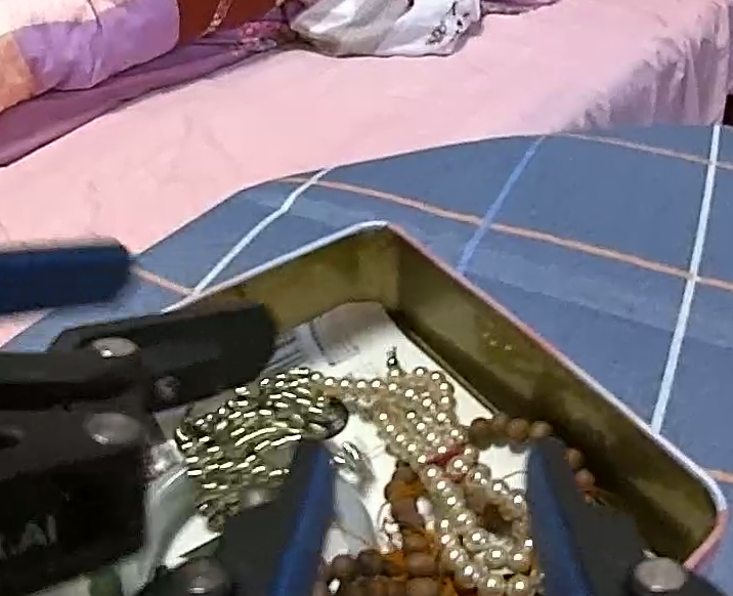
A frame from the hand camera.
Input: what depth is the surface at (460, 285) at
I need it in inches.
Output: 7.3 in.
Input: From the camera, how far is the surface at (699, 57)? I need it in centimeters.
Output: 98.0 cm.
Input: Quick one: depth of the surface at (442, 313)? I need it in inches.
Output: 8.0 in.
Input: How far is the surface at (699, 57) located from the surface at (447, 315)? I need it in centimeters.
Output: 107.0 cm.
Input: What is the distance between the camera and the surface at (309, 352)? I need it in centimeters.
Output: 22.1 cm.
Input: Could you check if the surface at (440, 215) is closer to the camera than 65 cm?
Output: Yep.
